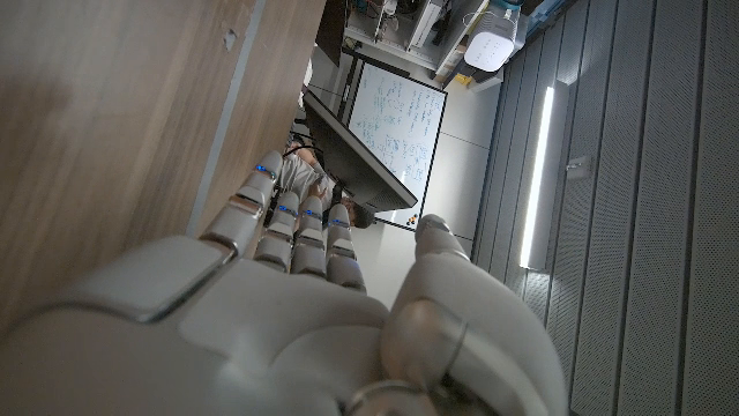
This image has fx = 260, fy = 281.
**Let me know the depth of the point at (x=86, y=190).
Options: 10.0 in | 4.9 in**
4.9 in

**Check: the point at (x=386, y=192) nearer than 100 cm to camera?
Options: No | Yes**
Yes

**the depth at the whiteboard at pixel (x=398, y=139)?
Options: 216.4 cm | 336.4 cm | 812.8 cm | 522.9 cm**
216.4 cm

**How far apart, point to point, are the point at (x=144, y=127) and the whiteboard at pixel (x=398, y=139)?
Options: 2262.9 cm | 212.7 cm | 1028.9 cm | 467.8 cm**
212.7 cm

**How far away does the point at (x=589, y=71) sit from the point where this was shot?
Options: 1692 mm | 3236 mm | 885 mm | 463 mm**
1692 mm

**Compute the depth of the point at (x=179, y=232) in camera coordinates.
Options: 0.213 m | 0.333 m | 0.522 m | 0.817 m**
0.213 m

